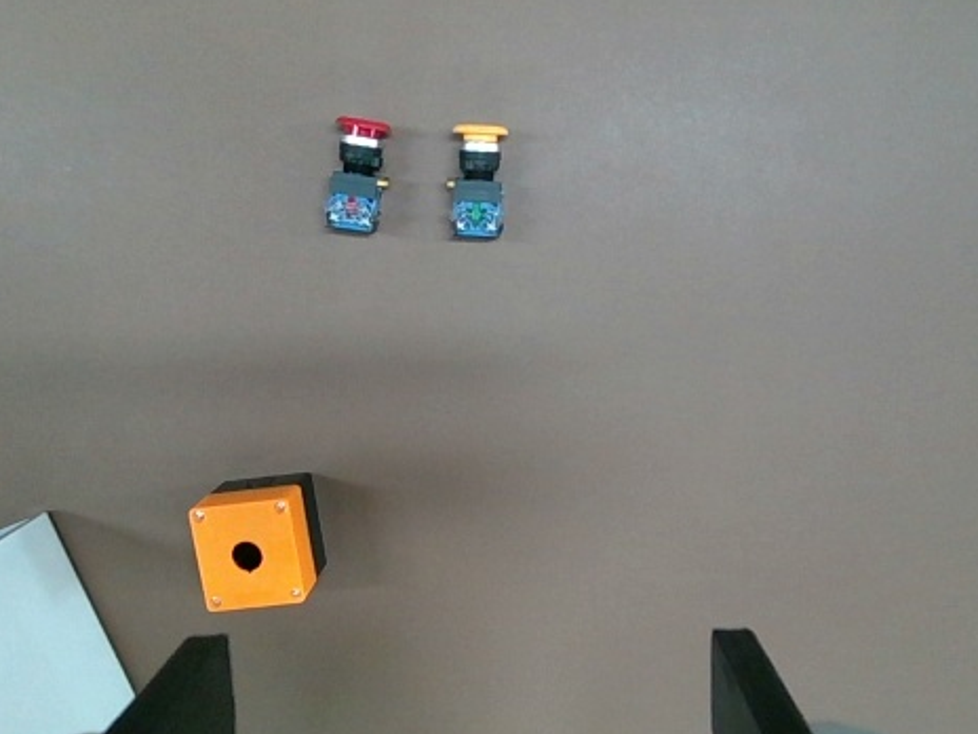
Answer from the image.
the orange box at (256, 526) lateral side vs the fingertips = left
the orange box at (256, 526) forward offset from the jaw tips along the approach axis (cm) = 39.3
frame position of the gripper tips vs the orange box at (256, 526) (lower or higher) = lower
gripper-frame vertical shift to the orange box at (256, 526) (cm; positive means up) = -10.9
